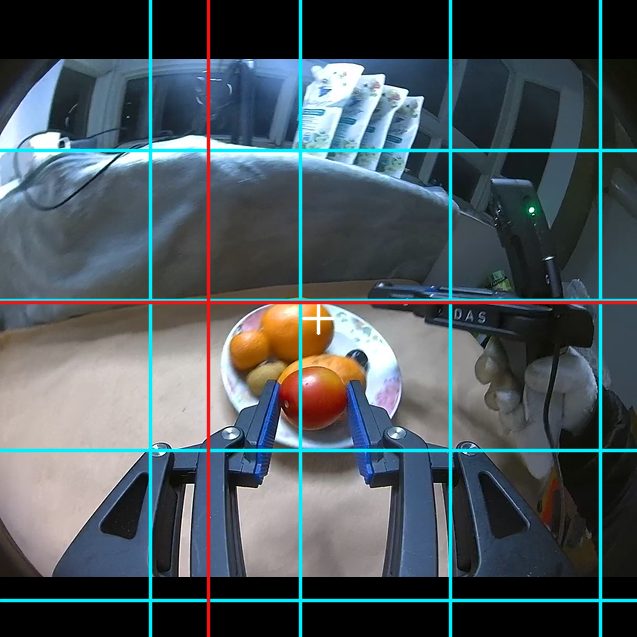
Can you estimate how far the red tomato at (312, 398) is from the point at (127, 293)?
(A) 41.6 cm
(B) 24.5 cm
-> (B) 24.5 cm
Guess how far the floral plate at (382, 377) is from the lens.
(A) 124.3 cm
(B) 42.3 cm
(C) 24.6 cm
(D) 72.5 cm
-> (C) 24.6 cm
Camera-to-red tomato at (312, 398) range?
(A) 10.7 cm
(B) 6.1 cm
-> (A) 10.7 cm
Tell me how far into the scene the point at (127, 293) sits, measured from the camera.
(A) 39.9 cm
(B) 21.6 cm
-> (B) 21.6 cm
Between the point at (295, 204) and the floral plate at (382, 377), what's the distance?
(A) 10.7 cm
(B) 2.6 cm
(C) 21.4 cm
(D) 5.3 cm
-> (C) 21.4 cm
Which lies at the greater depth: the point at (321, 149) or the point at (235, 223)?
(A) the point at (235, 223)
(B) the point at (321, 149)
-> (B) the point at (321, 149)
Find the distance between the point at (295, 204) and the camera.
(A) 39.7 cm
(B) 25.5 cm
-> (B) 25.5 cm
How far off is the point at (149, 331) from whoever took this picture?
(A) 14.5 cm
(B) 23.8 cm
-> (B) 23.8 cm
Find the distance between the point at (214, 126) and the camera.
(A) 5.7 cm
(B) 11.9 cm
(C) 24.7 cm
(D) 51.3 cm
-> (C) 24.7 cm
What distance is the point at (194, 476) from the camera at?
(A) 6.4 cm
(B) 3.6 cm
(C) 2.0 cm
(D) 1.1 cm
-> (A) 6.4 cm
